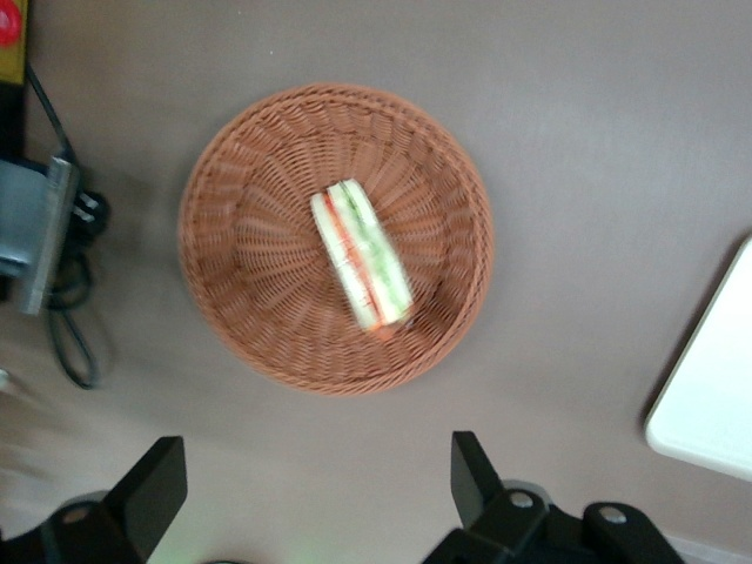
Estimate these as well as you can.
How far must the arm move sideways so the gripper is aligned with the round reddish-brown wicker basket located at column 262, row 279? In mm, please. Return JSON. Positive means right.
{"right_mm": -108}
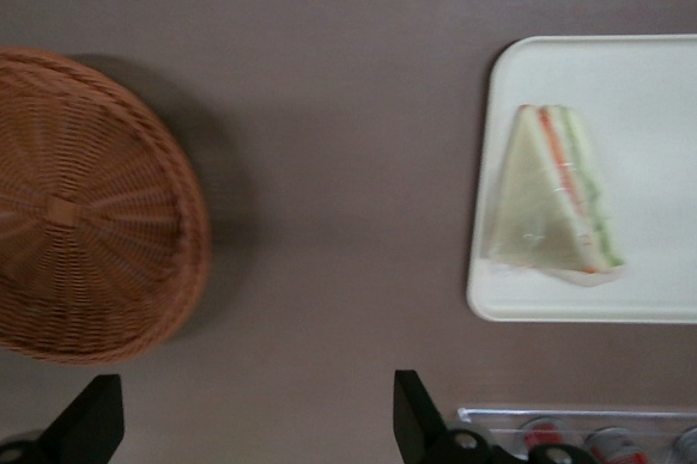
How far must the arm move sideways so the gripper is aligned with the sandwich? In mm, please. Return JSON. Positive means right.
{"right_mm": 226}
